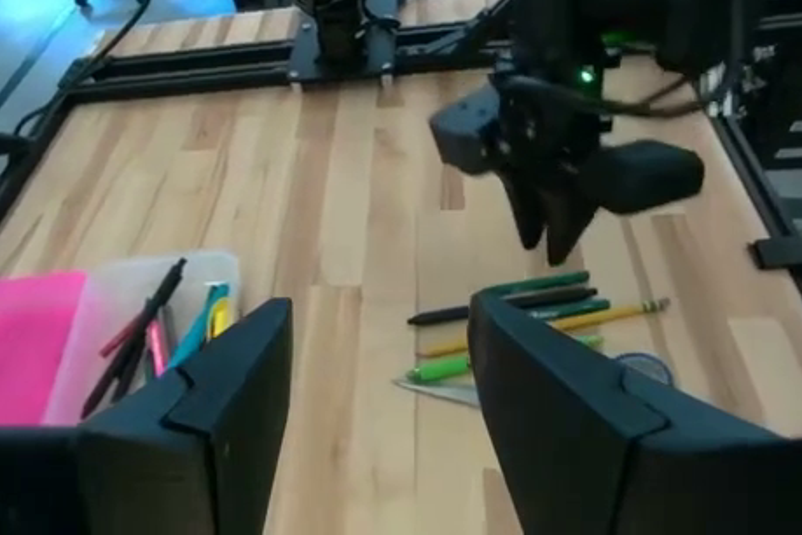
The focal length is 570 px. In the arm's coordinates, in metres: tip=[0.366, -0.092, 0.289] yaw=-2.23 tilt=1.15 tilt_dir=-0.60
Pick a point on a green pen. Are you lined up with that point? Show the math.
Green pen: at (575, 278)
Where the gripper would land if lowered straight down: below the image
Gap right in the image ≈ 0.145 m
Gap up in the image ≈ 0.223 m
Image right, in the arm's axes = (cos(yaw), sin(yaw)) = (cos(-2.23), sin(-2.23)) = (-0.612, -0.790)
Image up, in the arm's axes = (-sin(yaw), cos(yaw)) = (0.790, -0.612)
Move = gap right × image right + gap up × image up = 0.145 × (-0.612, -0.790) + 0.223 × (0.790, -0.612) = (0.087, -0.251) m
Target = tip + move = (0.366, -0.092) + (0.087, -0.251) = (0.453, -0.343) m
Distance to move = √(0.087² + (-0.251)²) = 0.266 m
Lined up (within 0.02 m)? 0.266 ≥ 0.02, so no
